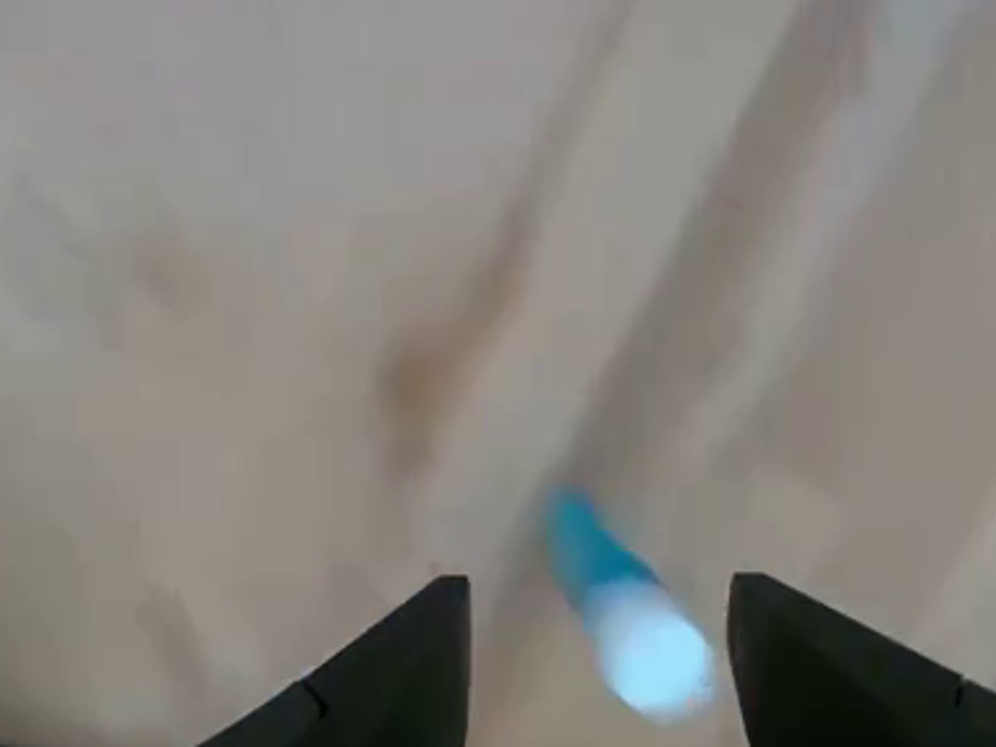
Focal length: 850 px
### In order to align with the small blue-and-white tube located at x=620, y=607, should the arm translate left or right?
right

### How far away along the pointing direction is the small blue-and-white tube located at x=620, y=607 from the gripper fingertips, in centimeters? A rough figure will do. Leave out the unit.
7

